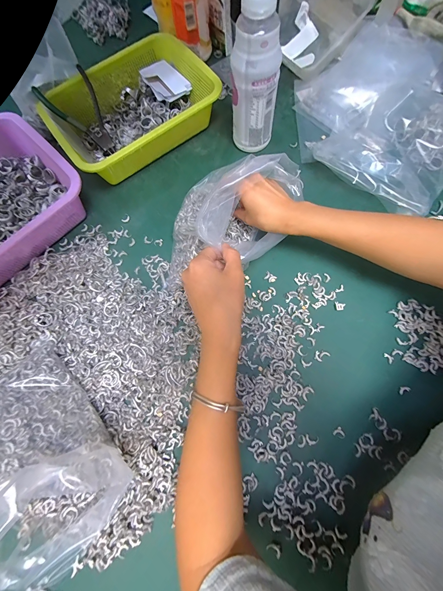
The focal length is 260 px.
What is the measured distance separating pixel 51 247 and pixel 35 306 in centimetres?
10.2

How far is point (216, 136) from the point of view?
0.476m

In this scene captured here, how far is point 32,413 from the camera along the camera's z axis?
30.3 centimetres

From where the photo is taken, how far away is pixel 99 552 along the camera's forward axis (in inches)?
11.78

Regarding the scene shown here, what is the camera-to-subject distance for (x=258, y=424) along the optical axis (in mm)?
329

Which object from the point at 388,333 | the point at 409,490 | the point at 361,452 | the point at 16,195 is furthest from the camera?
the point at 16,195

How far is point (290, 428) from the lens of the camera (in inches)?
12.87

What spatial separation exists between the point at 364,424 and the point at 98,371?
349mm

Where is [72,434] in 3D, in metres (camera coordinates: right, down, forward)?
(-0.173, 0.161, 0.297)

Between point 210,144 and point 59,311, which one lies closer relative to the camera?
point 59,311

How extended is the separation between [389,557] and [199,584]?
0.146m

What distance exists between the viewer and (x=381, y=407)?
0.326 metres

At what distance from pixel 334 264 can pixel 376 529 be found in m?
0.301

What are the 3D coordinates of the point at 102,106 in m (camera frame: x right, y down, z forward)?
(-0.222, -0.353, 0.478)

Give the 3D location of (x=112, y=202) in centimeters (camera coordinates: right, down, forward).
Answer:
(-18.8, -16.1, 44.1)

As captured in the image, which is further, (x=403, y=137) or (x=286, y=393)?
(x=403, y=137)

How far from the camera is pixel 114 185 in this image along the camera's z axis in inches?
17.66

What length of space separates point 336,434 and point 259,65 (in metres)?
0.480

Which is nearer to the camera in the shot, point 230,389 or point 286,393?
point 230,389

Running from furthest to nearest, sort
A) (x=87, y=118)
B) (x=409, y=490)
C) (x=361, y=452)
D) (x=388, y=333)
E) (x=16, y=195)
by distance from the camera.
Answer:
(x=87, y=118)
(x=16, y=195)
(x=388, y=333)
(x=361, y=452)
(x=409, y=490)

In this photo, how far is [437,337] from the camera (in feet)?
1.126

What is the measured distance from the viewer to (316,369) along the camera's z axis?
1.133 feet

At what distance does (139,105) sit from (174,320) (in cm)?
41.7
